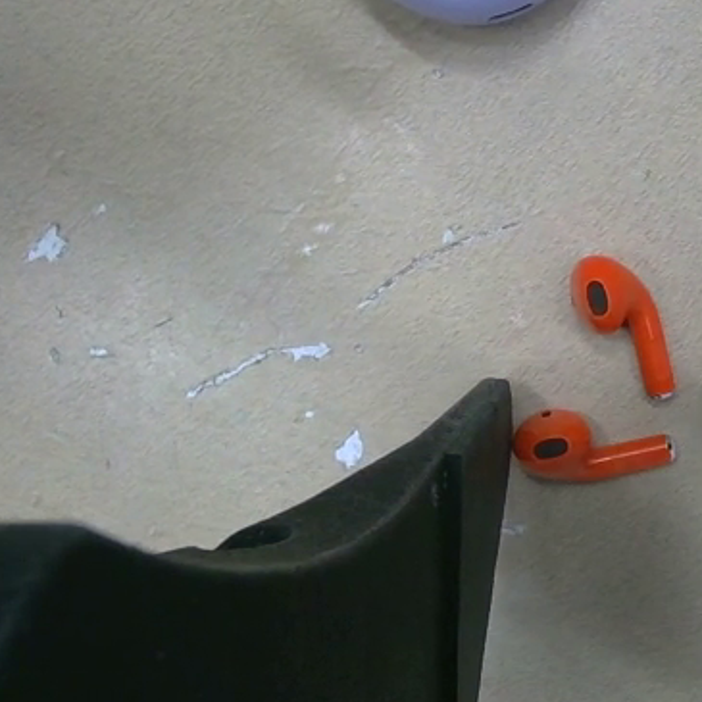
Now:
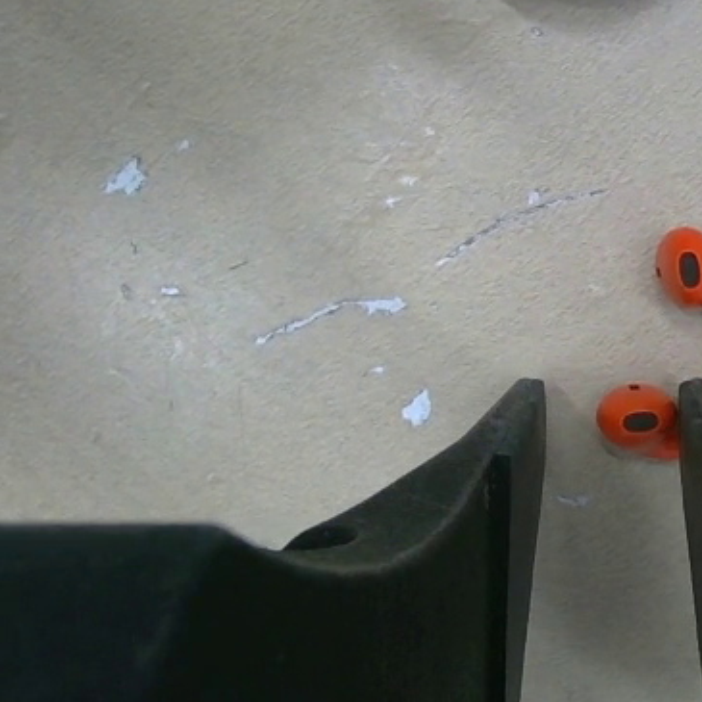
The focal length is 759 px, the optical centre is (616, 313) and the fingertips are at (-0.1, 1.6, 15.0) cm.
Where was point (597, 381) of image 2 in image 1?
[525, 410]
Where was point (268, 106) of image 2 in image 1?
[180, 165]
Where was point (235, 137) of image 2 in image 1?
[150, 198]
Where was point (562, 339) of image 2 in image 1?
[487, 372]
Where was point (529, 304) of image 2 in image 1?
[452, 340]
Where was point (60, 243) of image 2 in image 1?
out of view
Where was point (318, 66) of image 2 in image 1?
[226, 122]
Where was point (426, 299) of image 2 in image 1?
[349, 342]
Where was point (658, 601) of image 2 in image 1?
[604, 623]
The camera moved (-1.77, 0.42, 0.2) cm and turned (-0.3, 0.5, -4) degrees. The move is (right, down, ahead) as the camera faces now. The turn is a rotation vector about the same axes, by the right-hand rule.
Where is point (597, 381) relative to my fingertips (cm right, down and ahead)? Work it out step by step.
Match in image 1: (525, 410)
Lens distortion: small
Without the rotation = (525, 410) rotated by (0.3, -0.5, 4) degrees = (512, 399)
Disparity in x = 512 − 597 = -85 px
Pixels from centre = 512 − 616 = -104 px
Depth = (focal length × move right − pixels from centre × move ahead) ÷ disparity = (759 × (-1.77) − (-104) × 0.2) ÷ (-85) = (-1343.43 − (-20.8)) ÷ (-85) = -1322.63 ÷ (-85) = 15.6 cm
Right of the camera = (x − centre x) × depth ÷ focal length = (597 − 616) × 15.6 ÷ 759 = -0.4 cm
Down from the camera = (y − centre y) × depth ÷ focal length = (381 − 313) × 15.6 ÷ 759 = 1.4 cm
Offset = (right, down, depth) − fingertips = (-0.4, 1.4, 15.6) − (-0.1, 1.6, 15.0) = (-0.3, -0.2, 0.6) cm
Would the fingertips close on that exact spot? yes
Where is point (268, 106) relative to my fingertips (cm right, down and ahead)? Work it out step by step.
Match in image 1: (180, 165)
Lens distortion: small
Without the rotation = (180, 165) rotated by (0.3, -0.5, 4) degrees = (182, 130)
Disparity in x = 182 − 268 = -86 px
Pixels from centre = 182 − 616 = -434 px
Depth = (focal length × move right − pixels from centre × move ahead) ÷ disparity = (759 × (-1.77) − (-434) × 0.2) ÷ (-86) = (-1343.43 − (-86.8)) ÷ (-86) = -1256.63 ÷ (-86) = 14.6 cm
Right of the camera = (x − centre x) × depth ÷ focal length = (268 − 616) × 14.6 ÷ 759 = -6.7 cm
Down from the camera = (y − centre y) × depth ÷ focal length = (106 − 313) × 14.6 ÷ 759 = -4.0 cm
Offset = (right, down, depth) − fingertips = (-6.7, -4.0, 14.6) − (-0.1, 1.6, 15.0) = (-6.6, -5.6, -0.4) cm
Would the fingertips close on that exact spot? no
